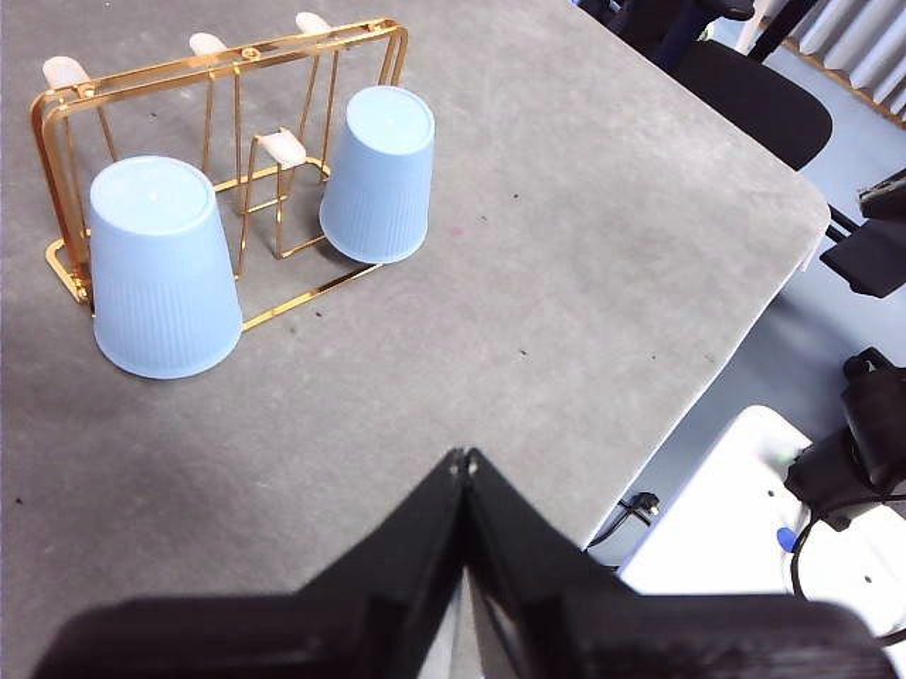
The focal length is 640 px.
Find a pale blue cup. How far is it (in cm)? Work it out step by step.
Location: (167, 317)
Endpoints: (160, 157), (170, 379)
Size in the image = √((170 - 160)² + (379 - 157)²) = 222 px
Physical size ≈ 12.9 cm
Distance from the camera = focal length × physical size / size in the image = 640 × 12.9 / 222 = 37.2 cm
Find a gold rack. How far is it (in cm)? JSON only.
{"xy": [54, 106], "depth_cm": 33.3}
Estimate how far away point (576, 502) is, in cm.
45.8
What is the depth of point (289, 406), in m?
0.440
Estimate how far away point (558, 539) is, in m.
0.092
